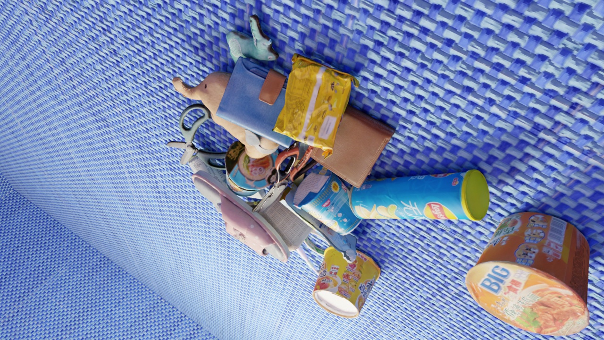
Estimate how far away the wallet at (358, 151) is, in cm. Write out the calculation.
Edge pixels: (372, 117), (335, 174)
Actual span across the line of sight ~ 10.7 cm
Apparent span = sqrt((372 - 335)**2 + (174 - 117)**2) = 68 px
Focal length ~ 430 px
Depth = focal length * actual span / apparent span = 430 * 10.7 / 68 = 67.7 cm
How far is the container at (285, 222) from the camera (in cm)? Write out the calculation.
Edge pixels: (271, 204), (302, 242)
Actual span across the line of sight ~ 11.0 cm
Apparent span = sqrt((302 - 271)**2 + (242 - 204)**2) = 49 px
Depth = focal length * actual span / apparent span = 430 * 11.0 / 49 = 96.5 cm
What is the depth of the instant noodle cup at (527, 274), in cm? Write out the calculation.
Edge pixels: (465, 277), (588, 277)
Actual span across the line of sight ~ 17.1 cm
Apparent span = 588 - 465 = 123 px
Depth = focal length * actual span / apparent span = 430 * 17.1 / 123 = 59.8 cm
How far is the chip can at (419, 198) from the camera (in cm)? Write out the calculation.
Edge pixels: (350, 194), (489, 194)
Actual span across the line of sight ~ 21.6 cm
Apparent span = 489 - 350 = 139 px
Depth = focal length * actual span / apparent span = 430 * 21.6 / 139 = 66.8 cm
